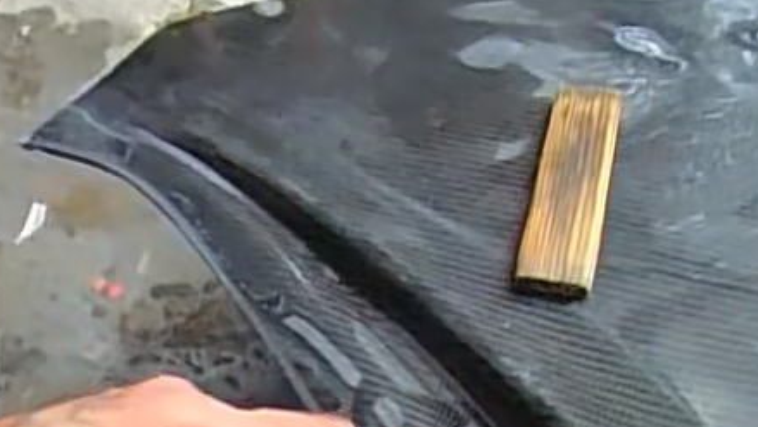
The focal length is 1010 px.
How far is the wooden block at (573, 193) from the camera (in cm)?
52.2
